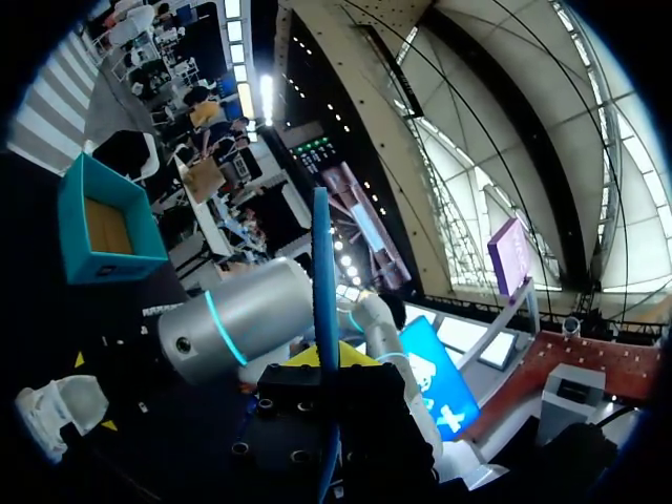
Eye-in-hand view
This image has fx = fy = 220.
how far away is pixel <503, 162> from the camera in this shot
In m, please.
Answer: 2.21m
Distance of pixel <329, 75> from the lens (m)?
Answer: 5.28m
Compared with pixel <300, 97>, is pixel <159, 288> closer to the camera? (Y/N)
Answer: Y
